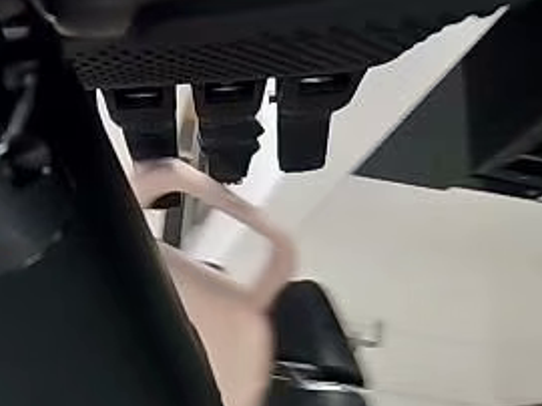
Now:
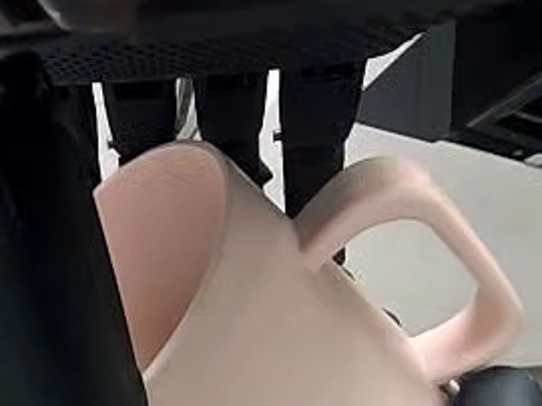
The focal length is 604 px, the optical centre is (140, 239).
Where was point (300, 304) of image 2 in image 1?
moved
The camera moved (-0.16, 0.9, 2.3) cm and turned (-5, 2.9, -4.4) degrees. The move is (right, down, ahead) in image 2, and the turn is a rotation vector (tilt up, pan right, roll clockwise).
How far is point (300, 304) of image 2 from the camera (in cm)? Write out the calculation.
In image 1: it moved, so can't triangulate
Depth by eye ≈ 12.7 cm
